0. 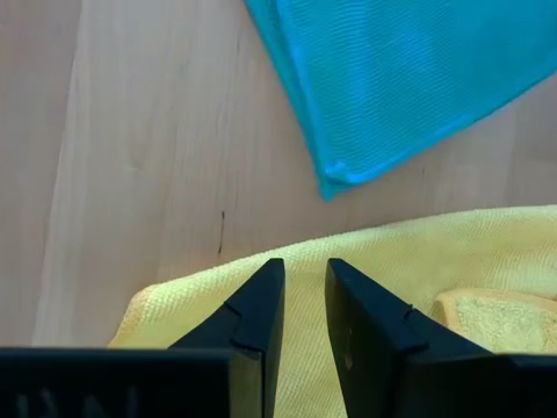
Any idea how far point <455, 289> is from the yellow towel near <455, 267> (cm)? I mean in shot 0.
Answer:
1.2
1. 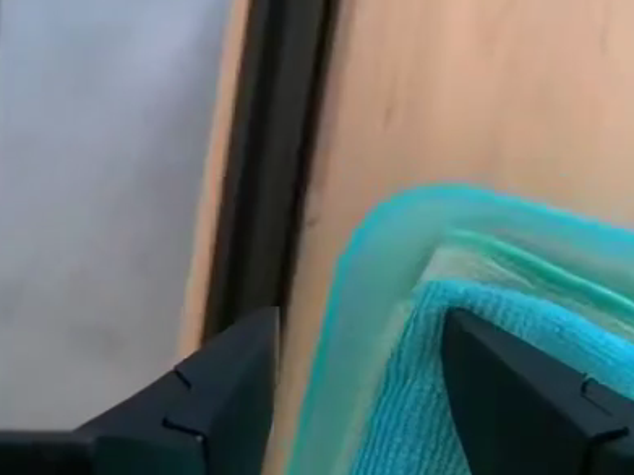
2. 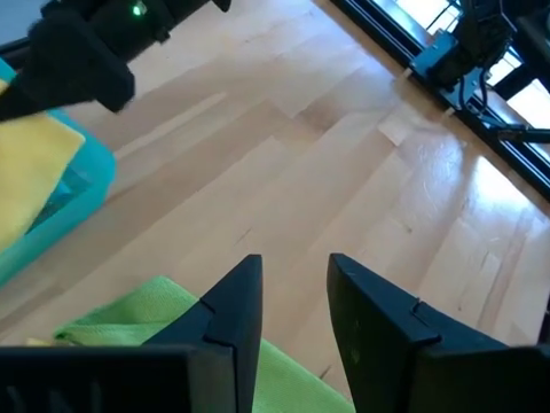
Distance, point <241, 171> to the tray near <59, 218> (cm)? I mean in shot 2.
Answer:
21.9
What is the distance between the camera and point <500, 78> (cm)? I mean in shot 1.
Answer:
14.4
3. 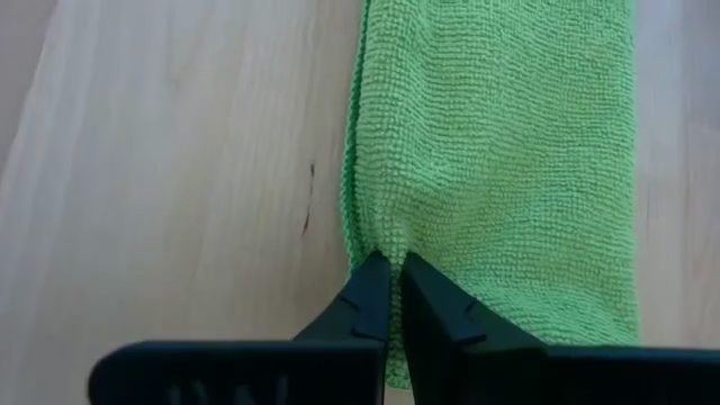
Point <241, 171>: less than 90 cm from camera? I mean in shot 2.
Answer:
yes
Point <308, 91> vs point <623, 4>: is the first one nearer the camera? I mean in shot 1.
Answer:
no
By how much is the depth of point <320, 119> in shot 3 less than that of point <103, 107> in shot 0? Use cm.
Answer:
5.1
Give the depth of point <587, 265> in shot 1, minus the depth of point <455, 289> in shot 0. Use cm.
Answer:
-8.2
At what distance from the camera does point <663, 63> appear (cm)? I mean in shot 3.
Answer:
16.9
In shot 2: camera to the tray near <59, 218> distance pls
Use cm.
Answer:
30.8
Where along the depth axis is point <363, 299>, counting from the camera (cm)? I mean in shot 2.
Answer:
8.0
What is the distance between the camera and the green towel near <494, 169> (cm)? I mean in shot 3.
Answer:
12.6
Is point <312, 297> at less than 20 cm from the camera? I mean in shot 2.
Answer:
no
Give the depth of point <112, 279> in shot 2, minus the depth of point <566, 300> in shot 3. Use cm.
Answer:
22.2
